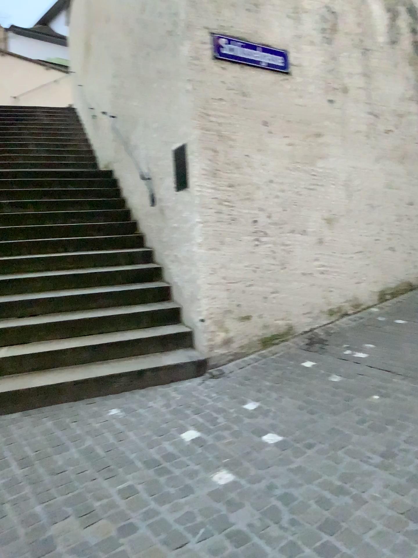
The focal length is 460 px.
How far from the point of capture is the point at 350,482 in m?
2.24

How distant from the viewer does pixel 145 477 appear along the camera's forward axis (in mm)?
2373

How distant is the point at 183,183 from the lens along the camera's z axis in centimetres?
419

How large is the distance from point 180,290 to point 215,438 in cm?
195

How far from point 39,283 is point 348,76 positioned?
12.6 feet

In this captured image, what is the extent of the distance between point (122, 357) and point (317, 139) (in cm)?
282

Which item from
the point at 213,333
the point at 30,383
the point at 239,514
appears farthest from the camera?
the point at 213,333

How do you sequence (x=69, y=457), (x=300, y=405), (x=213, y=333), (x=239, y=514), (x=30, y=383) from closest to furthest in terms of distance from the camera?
(x=239, y=514)
(x=69, y=457)
(x=300, y=405)
(x=30, y=383)
(x=213, y=333)

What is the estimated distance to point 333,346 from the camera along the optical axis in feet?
13.5

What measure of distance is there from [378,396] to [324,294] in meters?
1.64

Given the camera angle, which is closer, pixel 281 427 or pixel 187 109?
pixel 281 427

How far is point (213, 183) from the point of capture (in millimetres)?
3844

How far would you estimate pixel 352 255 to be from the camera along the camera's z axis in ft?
16.1

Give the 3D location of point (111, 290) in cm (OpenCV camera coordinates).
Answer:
(-97, 17, 459)

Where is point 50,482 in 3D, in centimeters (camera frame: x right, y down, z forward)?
(-81, 107, 237)

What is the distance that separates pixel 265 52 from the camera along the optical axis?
13.6ft

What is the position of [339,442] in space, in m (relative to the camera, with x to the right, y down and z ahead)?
(0.74, 0.95, 2.60)

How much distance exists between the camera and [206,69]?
3.86m

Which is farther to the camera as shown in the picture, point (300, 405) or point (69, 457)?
point (300, 405)

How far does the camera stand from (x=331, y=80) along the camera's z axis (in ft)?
15.4

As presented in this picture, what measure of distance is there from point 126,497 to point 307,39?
431 cm

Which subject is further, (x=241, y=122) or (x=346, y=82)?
(x=346, y=82)

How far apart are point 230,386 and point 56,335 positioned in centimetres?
154
